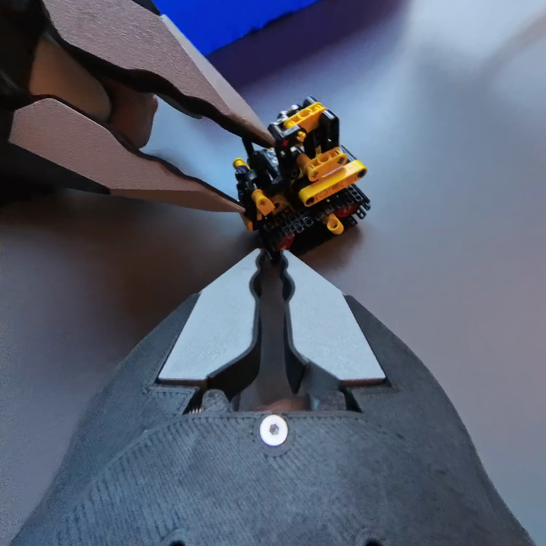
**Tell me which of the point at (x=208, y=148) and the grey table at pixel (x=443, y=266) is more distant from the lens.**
point at (x=208, y=148)

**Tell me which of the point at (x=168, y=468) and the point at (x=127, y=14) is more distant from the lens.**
point at (x=127, y=14)

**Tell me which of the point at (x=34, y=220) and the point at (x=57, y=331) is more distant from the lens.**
point at (x=34, y=220)

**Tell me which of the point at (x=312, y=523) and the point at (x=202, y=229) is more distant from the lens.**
point at (x=202, y=229)

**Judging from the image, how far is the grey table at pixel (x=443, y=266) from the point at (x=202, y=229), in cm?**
16.9

